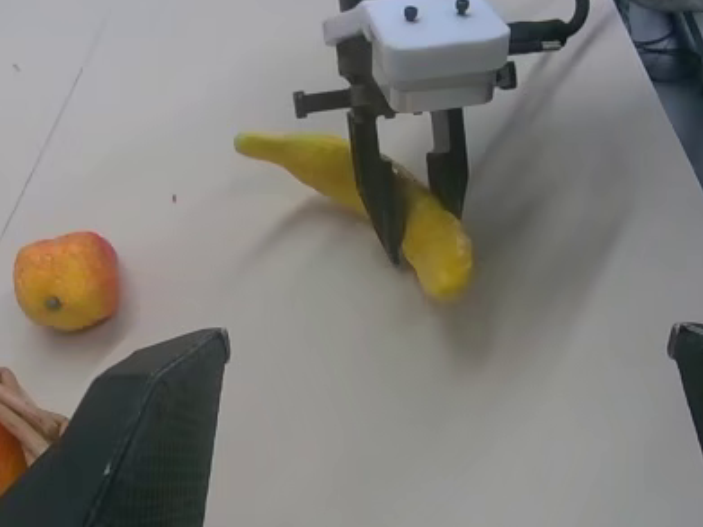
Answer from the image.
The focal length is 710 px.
### Tell me the distance from the viewpoint to pixel (418, 436).
[1] 0.289 metres [2] 0.800 metres [3] 0.481 metres [4] 0.174 metres
[1] 0.289 metres

### camera to pixel (356, 380) distance pls
[1] 0.485 metres [2] 0.131 metres [3] 0.314 metres [4] 0.203 metres
[3] 0.314 metres

### Depth-wise, which is further back, pixel (69, 486) or pixel (274, 139)?
[1] pixel (69, 486) [2] pixel (274, 139)
[2] pixel (274, 139)

### Camera distance of pixel (252, 141)?
[1] 0.208 metres [2] 0.382 metres
[2] 0.382 metres

### How far apart, point to point, are pixel (418, 436) and pixel (520, 468)?
[1] 0.025 metres [2] 0.043 metres
[2] 0.043 metres

